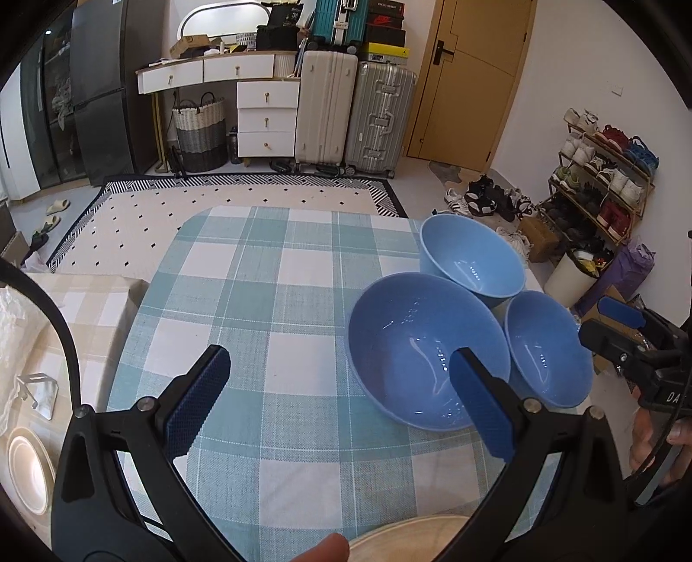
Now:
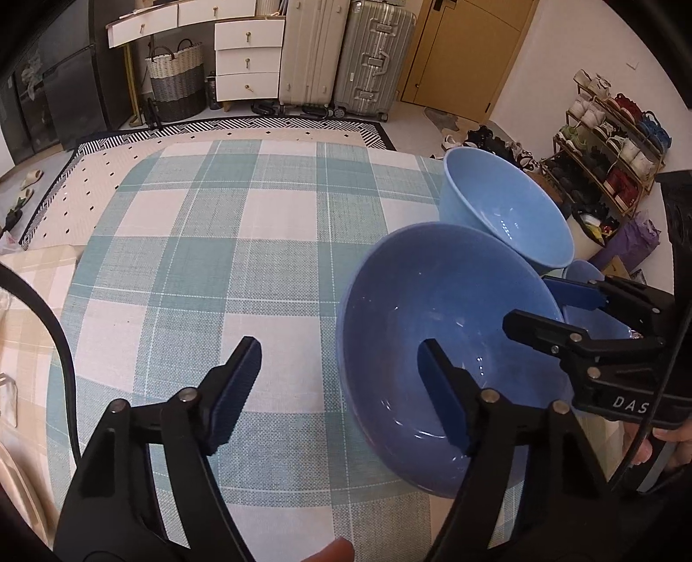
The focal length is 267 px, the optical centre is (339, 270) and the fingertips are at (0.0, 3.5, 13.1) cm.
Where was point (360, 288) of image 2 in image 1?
[356, 316]
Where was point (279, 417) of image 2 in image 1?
[305, 398]
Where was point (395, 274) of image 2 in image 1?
[380, 305]
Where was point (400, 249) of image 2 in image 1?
[383, 290]
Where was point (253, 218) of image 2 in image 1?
[287, 269]
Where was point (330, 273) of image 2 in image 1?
[342, 308]
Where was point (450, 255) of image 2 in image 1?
[417, 293]
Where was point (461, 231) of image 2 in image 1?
[427, 278]
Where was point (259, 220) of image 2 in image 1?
[291, 271]
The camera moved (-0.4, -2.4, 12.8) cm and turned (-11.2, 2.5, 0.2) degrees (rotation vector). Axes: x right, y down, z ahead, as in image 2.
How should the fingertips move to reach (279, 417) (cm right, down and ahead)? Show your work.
Same point in image 1: (305, 398)
Lens distortion: large, but it has little effect on this depth
Without the rotation = (305, 398) rotated by (11.2, -2.5, -0.2) degrees = (296, 339)
Disparity in y = 339 - 417 = -78 px
Pixels from centre = 339 - 270 = 69 px
Depth = (focal length * move down - pixels from centre * move ahead) / disparity = (267 * (-2.4) - 69 * 12.8) / (-78) = (-640.8 - 883.2) / (-78) = -1524 / (-78) = 19.5 cm
Right of the camera: about -5.0 cm
Down from the camera: about 12.4 cm
Offset = (right, down, depth) - fingertips = (-5.0, 12.4, 19.5) - (0.0, 3.5, 13.1) = (-5.0, 8.9, 6.4) cm
Between the fingers? no
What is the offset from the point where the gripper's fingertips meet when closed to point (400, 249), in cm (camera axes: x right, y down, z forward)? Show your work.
Same point in image 1: (383, 290)
Lens distortion: small
Without the rotation = (383, 290) rotated by (11.2, -2.5, -0.2) degrees = (371, 238)
Disparity in x = 371 - 400 = -29 px
Pixels from centre = 371 - 339 = 32 px
Depth = (focal length * move right - pixels from centre * move ahead) / disparity = (267 * (-0.4) - 32 * 12.8) / (-29) = (-106.8 - 409.6) / (-29) = -516.4 / (-29) = 17.8 cm
Right of the camera = (x - centre x) * depth / focal length = (400 - 339) * 17.8 / 267 = 4.1 cm
Down from the camera = (y - centre y) * depth / focal length = (249 - 270) * 17.8 / 267 = -1.4 cm
Offset = (right, down, depth) - fingertips = (4.1, -1.4, 17.8) - (0.0, 3.5, 13.1) = (4.1, -4.9, 4.7) cm
Between the fingers? no
